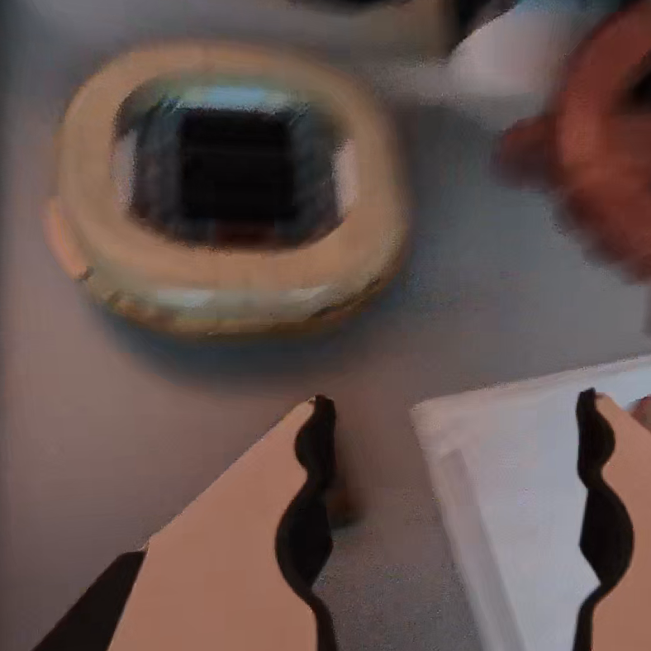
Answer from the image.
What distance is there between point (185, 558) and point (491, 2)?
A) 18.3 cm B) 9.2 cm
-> A
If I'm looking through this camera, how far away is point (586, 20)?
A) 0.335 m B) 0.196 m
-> B
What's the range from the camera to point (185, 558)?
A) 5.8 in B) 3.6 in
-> B
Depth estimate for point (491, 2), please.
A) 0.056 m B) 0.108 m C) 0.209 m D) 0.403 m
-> C
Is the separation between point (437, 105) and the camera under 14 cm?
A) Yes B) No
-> B
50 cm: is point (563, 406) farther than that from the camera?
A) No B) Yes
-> A
